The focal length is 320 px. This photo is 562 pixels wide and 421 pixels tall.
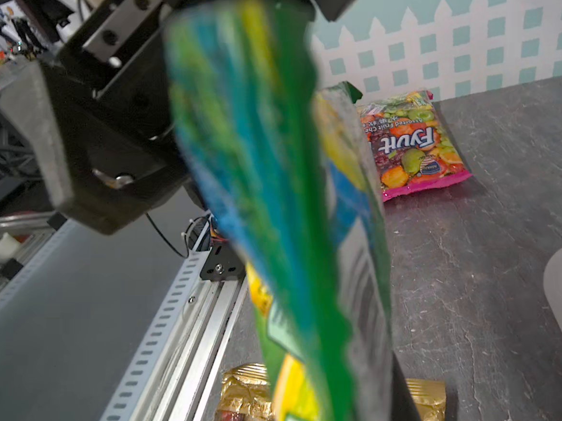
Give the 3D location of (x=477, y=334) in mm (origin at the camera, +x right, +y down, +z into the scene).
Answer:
(188, 111, 281)

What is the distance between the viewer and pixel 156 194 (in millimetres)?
121

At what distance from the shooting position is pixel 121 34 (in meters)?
0.153

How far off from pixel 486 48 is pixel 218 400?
669 millimetres

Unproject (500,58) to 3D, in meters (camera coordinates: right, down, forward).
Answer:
(0.417, -0.271, 0.536)

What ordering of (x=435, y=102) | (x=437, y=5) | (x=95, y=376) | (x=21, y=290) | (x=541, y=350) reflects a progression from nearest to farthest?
(x=541, y=350) < (x=95, y=376) < (x=437, y=5) < (x=435, y=102) < (x=21, y=290)

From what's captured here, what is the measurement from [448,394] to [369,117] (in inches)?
16.00

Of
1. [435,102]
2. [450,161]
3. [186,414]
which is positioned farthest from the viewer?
[435,102]

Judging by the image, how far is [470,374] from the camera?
0.264 meters

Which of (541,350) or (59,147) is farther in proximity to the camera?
(541,350)

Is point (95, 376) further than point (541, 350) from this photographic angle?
Yes

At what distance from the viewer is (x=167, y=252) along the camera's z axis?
0.587m

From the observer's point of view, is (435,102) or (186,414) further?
(435,102)

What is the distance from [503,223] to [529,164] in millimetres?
113

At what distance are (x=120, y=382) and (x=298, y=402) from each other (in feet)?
1.459

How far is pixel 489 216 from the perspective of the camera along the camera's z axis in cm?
36.2

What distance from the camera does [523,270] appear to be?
29.9 cm

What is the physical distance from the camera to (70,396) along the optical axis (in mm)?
452

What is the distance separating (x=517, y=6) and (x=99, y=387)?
810 mm

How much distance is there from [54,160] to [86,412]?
0.422m

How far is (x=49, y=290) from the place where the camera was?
2.112 ft

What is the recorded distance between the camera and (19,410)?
0.471m

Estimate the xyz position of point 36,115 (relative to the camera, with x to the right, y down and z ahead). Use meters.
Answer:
(-0.072, -0.028, 0.115)
